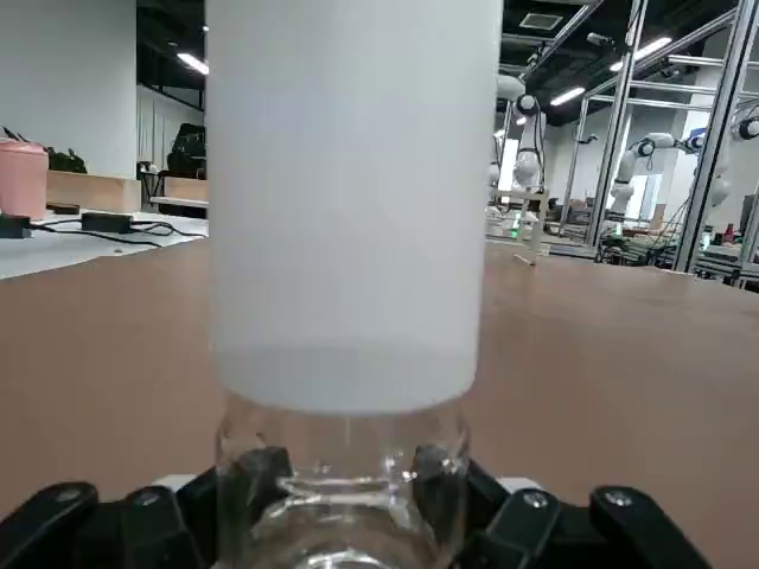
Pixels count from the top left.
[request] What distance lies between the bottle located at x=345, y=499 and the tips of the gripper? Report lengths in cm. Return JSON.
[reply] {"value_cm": 6.5}
